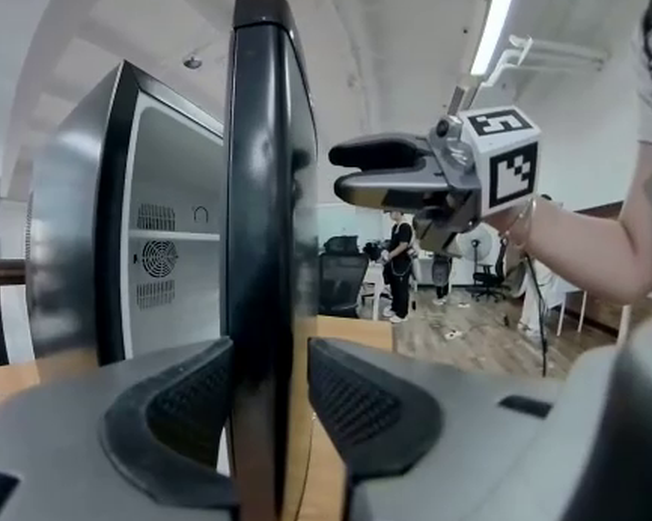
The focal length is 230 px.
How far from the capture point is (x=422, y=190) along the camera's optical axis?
19.3 cm

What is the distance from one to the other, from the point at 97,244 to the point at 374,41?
11.052 ft

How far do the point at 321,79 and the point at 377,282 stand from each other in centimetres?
303.3

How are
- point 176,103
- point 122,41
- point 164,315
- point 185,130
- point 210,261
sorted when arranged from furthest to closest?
point 122,41 → point 210,261 → point 164,315 → point 185,130 → point 176,103

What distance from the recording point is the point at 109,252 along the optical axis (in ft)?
0.380

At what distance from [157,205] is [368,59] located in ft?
11.140

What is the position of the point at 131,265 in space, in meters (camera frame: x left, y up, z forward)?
(0.327, -0.020, 0.302)

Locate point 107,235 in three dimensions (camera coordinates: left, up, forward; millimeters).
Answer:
(151, 13, 113)

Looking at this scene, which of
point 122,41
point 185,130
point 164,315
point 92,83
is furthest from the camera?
point 92,83

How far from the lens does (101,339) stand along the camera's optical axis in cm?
11.3

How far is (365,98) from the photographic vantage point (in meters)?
3.319

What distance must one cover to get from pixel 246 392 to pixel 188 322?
17.61 inches

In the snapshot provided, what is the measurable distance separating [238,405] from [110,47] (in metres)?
4.056

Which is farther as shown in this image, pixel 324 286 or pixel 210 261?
pixel 324 286

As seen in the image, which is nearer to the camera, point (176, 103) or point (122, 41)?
point (176, 103)

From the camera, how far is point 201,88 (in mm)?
2684

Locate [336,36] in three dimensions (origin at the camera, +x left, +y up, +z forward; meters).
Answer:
(-0.280, 2.569, 1.959)

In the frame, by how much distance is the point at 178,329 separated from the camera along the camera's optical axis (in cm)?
42.2

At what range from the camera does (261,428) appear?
106mm

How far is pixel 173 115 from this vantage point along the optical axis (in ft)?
0.519

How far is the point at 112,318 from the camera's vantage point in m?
0.120

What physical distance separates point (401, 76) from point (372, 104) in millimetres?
826
